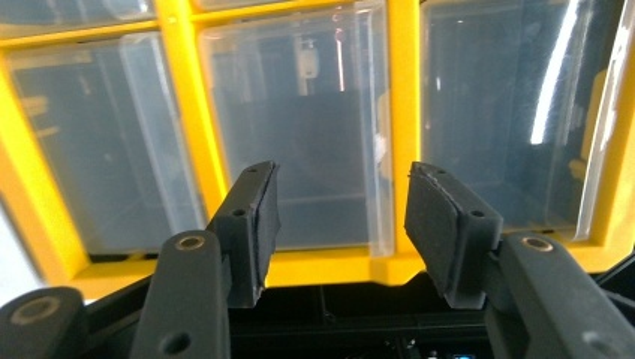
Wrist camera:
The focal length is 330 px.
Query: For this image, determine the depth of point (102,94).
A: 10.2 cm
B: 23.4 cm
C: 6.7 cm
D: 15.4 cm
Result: D
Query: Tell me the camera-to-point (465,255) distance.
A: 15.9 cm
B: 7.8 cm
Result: B
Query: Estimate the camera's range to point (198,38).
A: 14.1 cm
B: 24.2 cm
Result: A
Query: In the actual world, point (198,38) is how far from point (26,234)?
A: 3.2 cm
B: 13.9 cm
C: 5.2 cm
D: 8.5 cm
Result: B
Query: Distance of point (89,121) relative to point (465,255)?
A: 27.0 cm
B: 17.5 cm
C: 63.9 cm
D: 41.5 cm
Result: B
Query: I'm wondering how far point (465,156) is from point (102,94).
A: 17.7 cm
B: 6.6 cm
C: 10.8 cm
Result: A
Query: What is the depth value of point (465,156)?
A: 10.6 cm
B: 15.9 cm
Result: B
